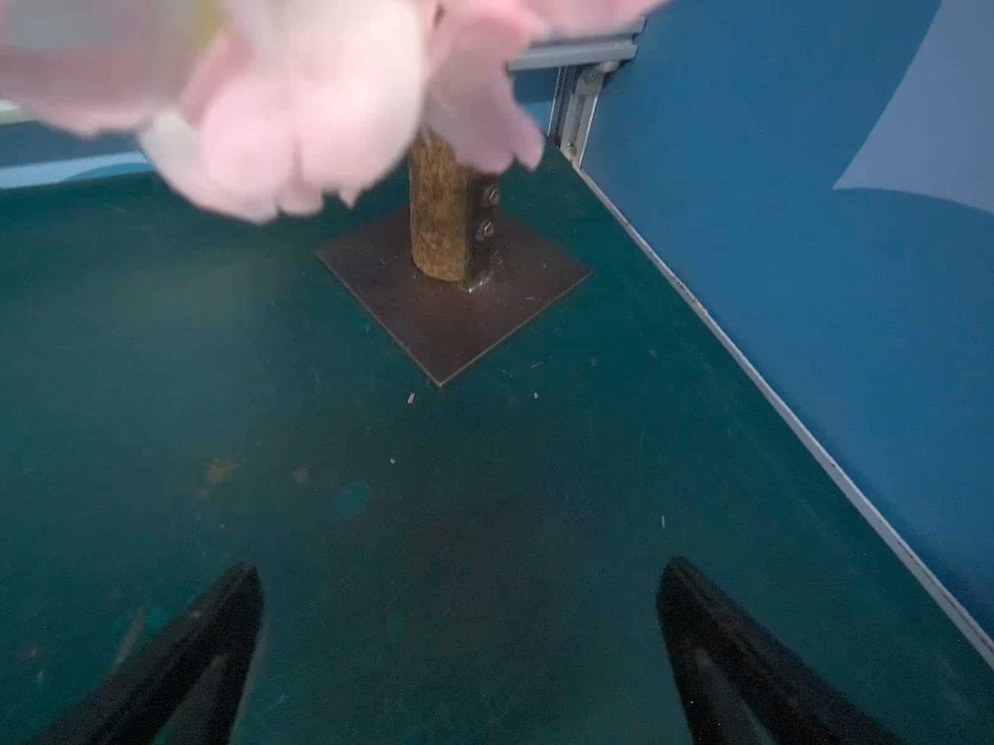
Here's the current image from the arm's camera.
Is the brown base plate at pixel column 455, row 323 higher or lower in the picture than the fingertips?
The brown base plate at pixel column 455, row 323 is higher in the picture.
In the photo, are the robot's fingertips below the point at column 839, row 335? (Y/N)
Y.
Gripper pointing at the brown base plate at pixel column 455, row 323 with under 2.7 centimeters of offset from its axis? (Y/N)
Y.
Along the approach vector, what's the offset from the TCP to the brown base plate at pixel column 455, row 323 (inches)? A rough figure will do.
8 inches or so.
